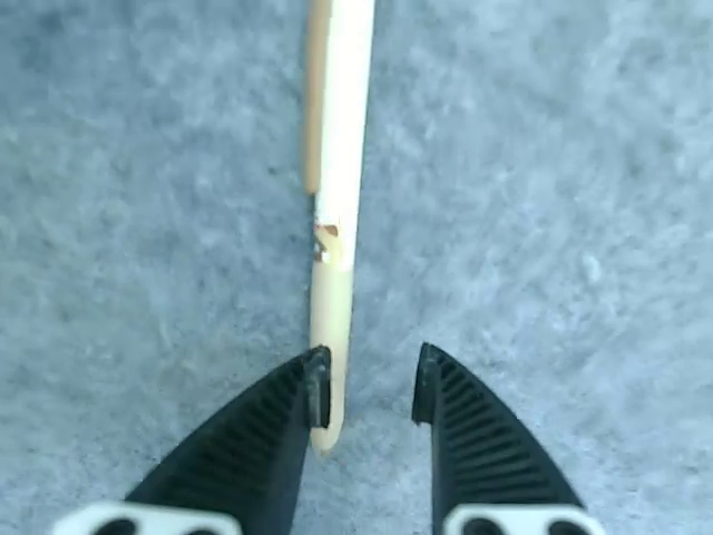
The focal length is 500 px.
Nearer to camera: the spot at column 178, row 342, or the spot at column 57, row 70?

The spot at column 57, row 70.

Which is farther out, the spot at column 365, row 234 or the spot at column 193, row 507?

The spot at column 365, row 234.

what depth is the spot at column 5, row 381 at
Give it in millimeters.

Around 158 millimeters.

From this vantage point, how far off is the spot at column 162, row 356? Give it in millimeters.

Around 151 millimeters.

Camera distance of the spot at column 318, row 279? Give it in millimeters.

Around 133 millimeters.

